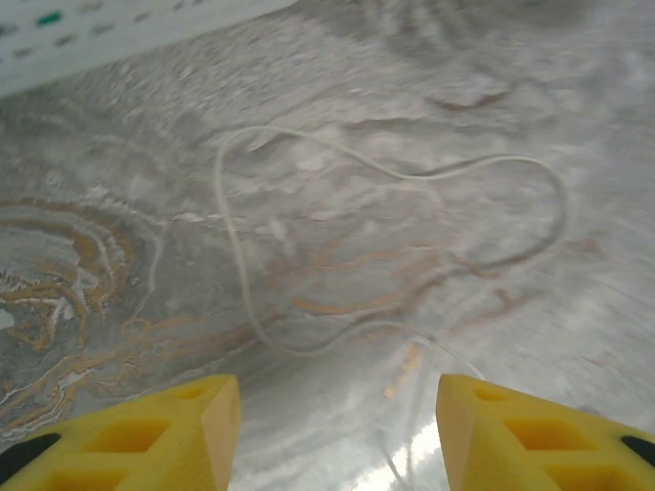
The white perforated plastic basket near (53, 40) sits 15.7 cm from the gripper's fingertips.
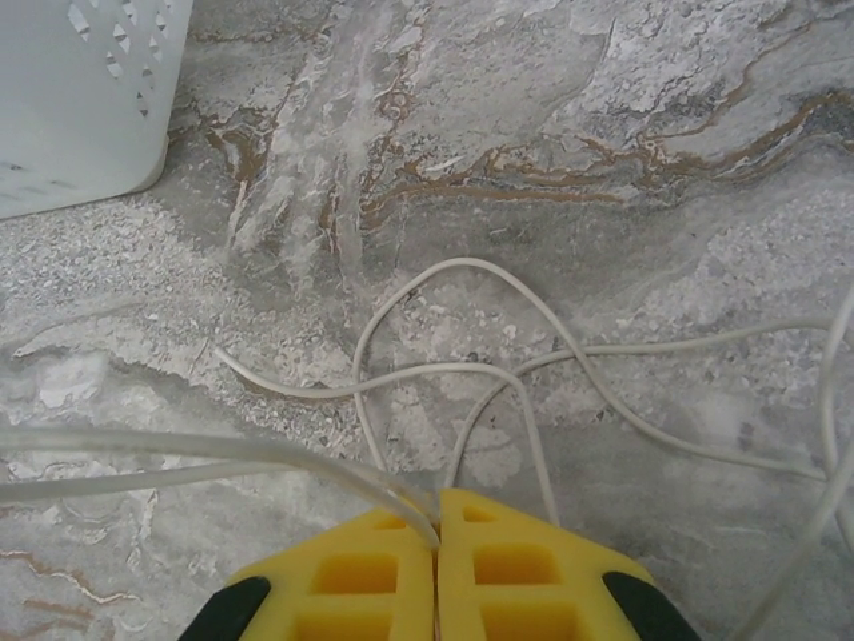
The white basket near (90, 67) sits 13.4 cm from the gripper's fingertips.
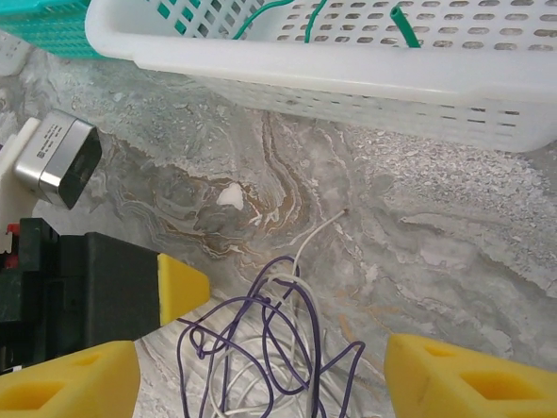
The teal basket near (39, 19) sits 33.3 cm from the gripper's fingertips.
